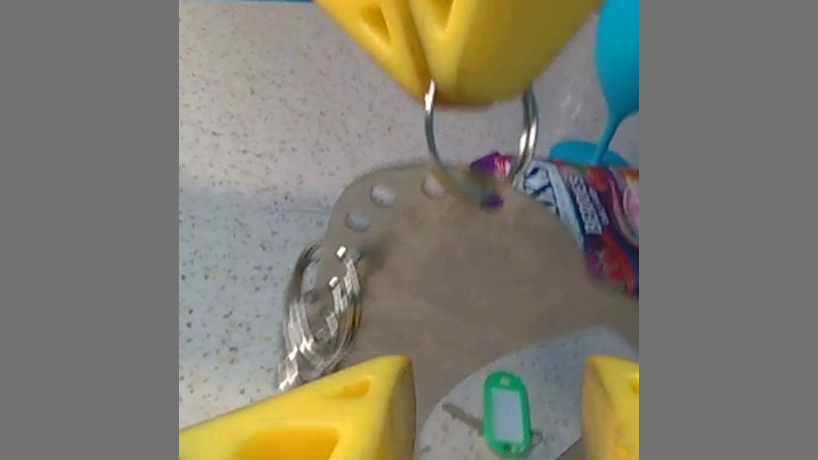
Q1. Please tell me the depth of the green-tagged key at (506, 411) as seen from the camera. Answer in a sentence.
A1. The depth is 311 mm.

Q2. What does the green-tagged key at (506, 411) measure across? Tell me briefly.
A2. roughly 23 mm

